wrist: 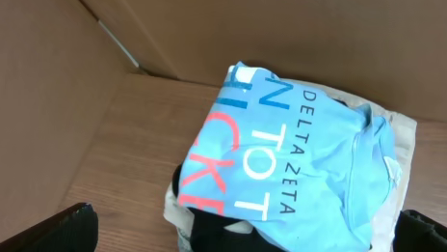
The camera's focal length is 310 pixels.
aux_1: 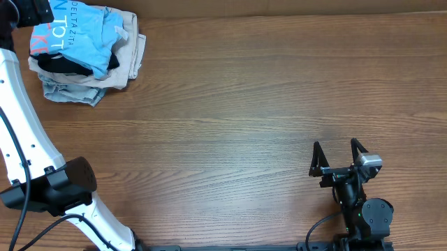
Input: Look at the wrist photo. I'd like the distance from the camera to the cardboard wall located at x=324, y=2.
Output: Depth: 12 inches.
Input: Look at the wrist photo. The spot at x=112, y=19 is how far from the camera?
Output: Looks like 19 inches.
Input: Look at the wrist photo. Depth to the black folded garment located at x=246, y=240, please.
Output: Around 13 inches.
